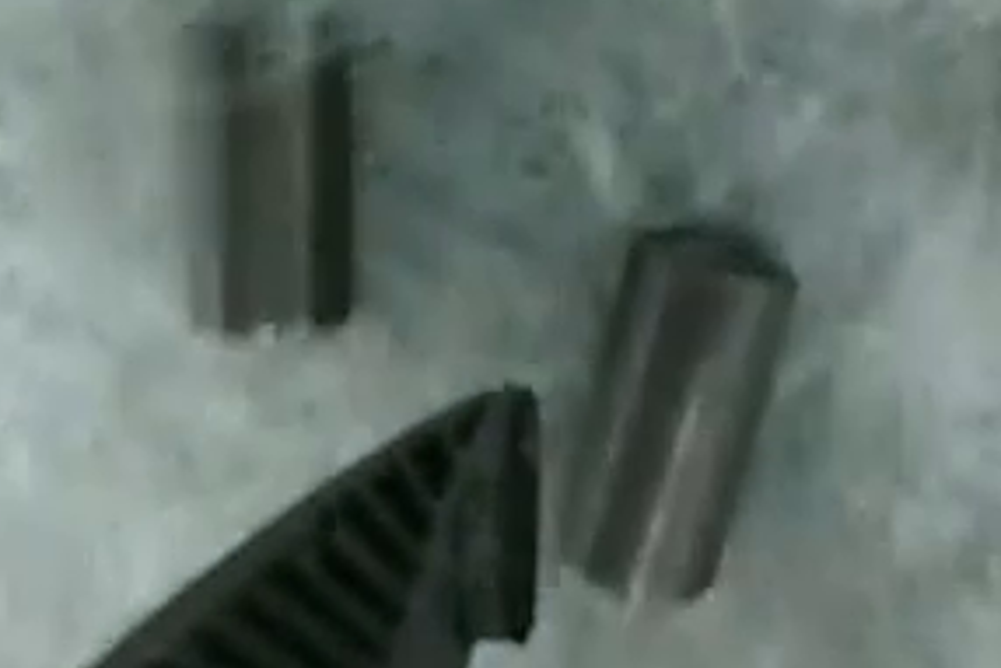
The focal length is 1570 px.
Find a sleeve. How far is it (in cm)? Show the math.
Location: (677, 407)
Opposite edges: (618, 593), (724, 223)
Size in pixels = √((724 − 618)² + (593 − 223)²) = 385 px
True size ≈ 4.0 cm
Distance = focal length × true size ÷ size in pixels = 1570 × 4.0 ÷ 385 = 16.3 cm
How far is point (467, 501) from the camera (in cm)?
10.8
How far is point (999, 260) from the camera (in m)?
0.162
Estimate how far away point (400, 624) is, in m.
0.097
